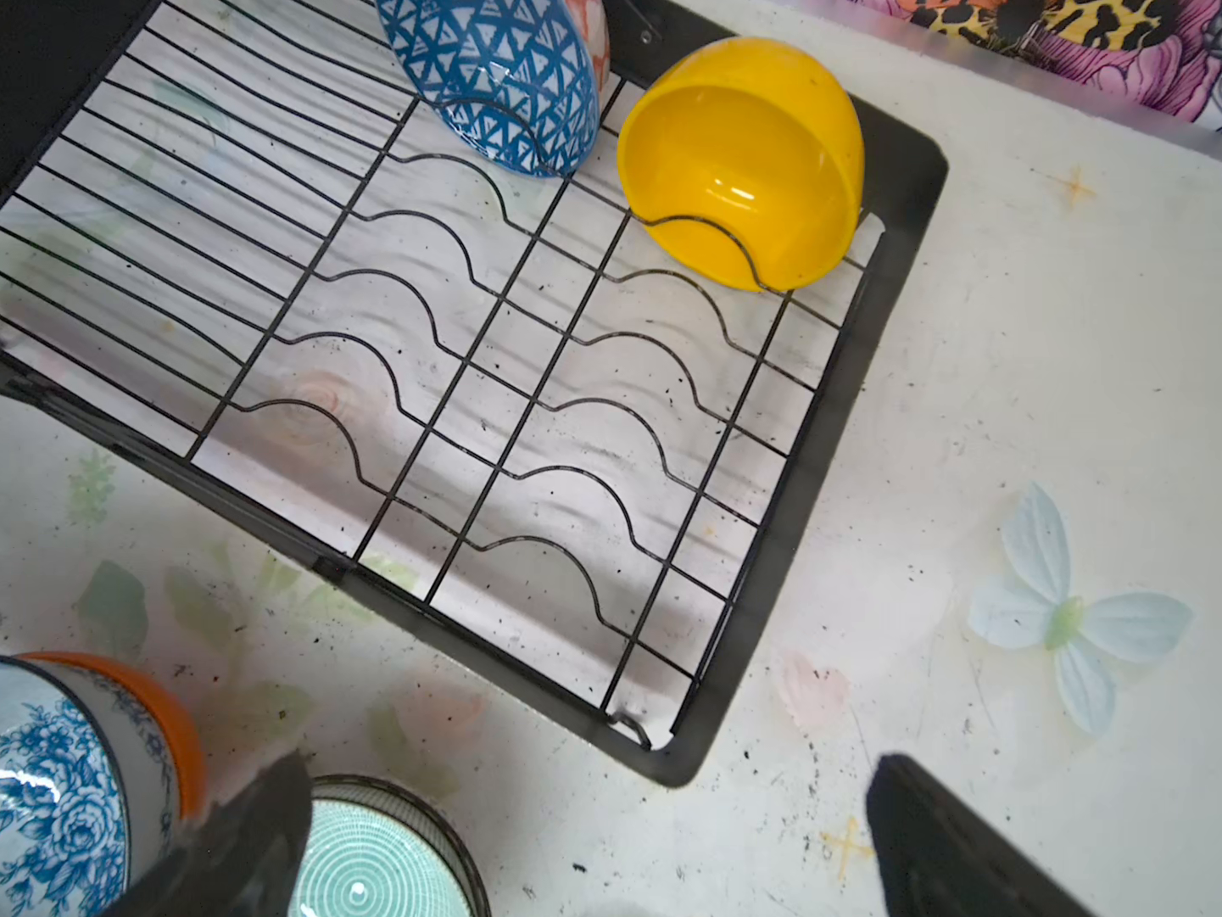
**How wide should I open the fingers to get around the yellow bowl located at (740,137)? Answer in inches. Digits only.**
4.0

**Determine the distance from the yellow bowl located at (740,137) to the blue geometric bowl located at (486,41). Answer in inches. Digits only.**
5.6

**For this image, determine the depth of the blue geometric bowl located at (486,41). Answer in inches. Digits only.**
11.5

